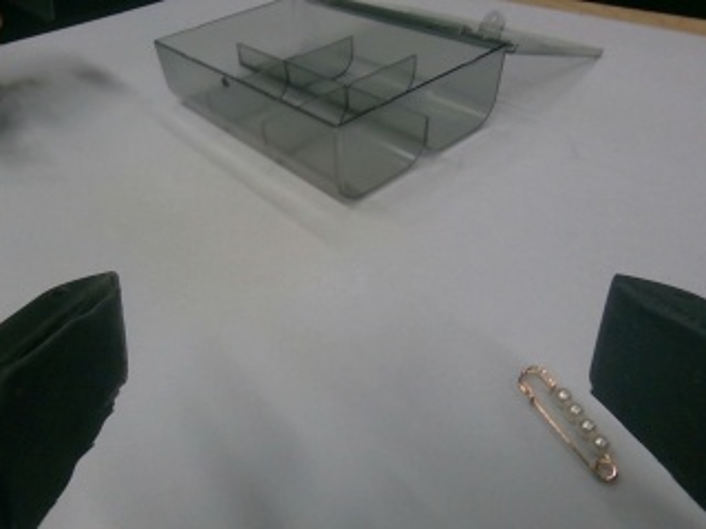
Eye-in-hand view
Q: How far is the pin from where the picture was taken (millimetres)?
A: 156mm
